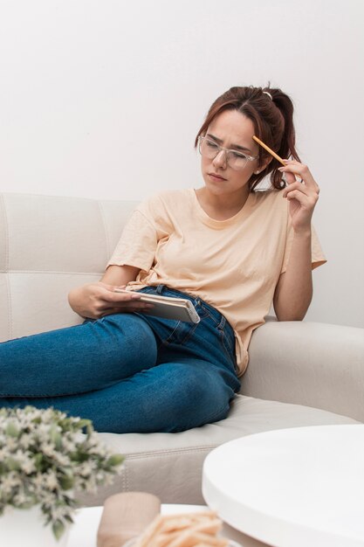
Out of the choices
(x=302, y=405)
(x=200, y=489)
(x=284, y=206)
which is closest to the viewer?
(x=200, y=489)

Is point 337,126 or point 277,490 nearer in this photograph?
point 277,490

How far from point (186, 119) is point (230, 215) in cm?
54

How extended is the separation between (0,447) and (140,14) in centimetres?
187

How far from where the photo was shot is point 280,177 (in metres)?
2.04

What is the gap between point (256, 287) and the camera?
1.87 meters

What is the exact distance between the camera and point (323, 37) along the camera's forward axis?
258 cm

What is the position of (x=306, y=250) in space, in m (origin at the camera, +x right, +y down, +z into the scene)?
(0.32, -0.06, 1.87)

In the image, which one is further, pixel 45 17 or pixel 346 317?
pixel 346 317

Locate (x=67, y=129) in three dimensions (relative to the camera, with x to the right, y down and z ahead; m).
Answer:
(-0.34, -0.43, 2.18)

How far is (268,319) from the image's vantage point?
6.51 feet

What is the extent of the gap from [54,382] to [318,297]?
1.45m

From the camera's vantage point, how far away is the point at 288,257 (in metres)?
1.93

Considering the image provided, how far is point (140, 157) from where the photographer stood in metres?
2.31

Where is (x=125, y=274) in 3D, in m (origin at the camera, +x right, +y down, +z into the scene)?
(-0.15, 0.00, 1.90)

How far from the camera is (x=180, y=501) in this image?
4.31 ft

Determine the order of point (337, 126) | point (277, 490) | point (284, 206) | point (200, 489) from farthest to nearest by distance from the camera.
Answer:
1. point (337, 126)
2. point (284, 206)
3. point (200, 489)
4. point (277, 490)

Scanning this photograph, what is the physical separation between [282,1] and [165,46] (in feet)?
1.61

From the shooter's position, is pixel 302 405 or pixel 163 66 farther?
pixel 163 66

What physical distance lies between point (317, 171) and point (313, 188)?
31.0 inches

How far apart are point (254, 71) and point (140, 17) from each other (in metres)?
0.45

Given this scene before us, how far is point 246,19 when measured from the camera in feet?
8.04

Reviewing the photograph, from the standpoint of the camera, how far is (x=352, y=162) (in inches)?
104
